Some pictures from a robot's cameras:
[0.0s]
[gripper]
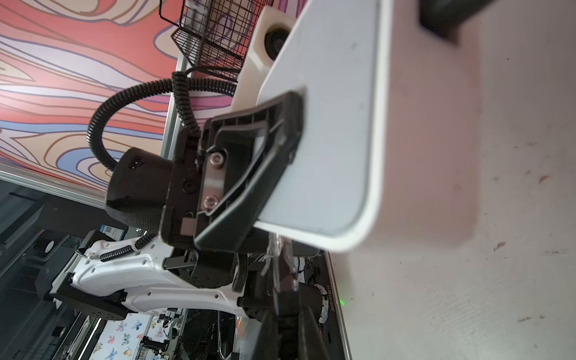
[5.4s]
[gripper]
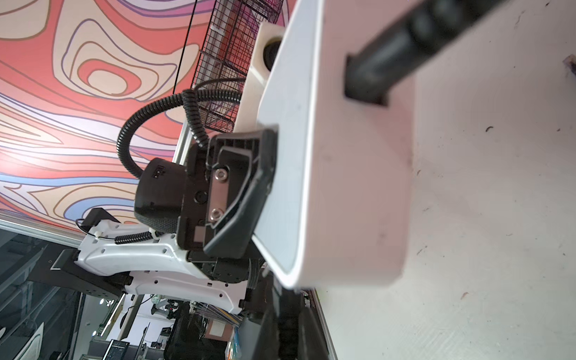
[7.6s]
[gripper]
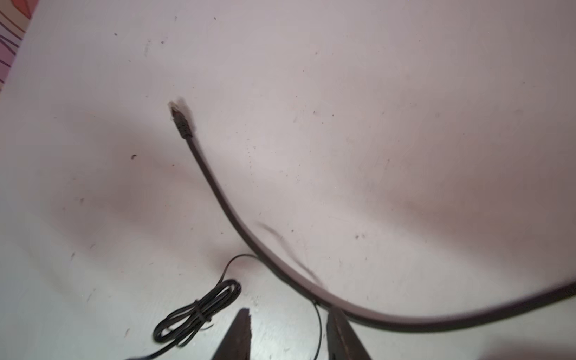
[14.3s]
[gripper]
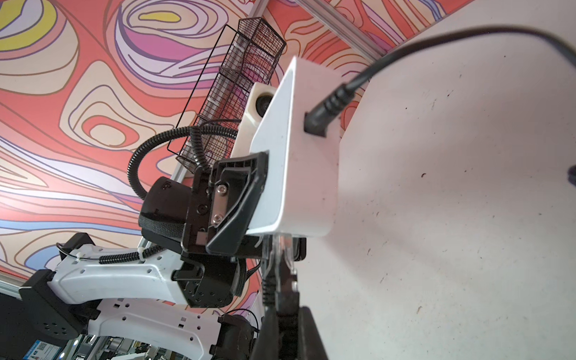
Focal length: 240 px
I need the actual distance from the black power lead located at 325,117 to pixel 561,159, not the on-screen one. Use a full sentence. In the real scene, the black power lead located at 325,117 and pixel 561,159 are separated by 278 millimetres, point to point.
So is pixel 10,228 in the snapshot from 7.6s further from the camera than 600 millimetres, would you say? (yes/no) No.
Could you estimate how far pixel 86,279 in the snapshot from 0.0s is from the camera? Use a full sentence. Measured from the camera, pixel 86,279 in the snapshot from 0.0s is 285 millimetres away.
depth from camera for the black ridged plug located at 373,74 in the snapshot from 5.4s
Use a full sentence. In camera coordinates, the black ridged plug located at 373,74 in the snapshot from 5.4s has a depth of 41 millimetres.
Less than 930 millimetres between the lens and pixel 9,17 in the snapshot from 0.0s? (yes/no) Yes.
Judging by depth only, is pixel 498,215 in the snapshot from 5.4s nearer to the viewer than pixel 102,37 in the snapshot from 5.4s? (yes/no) Yes.
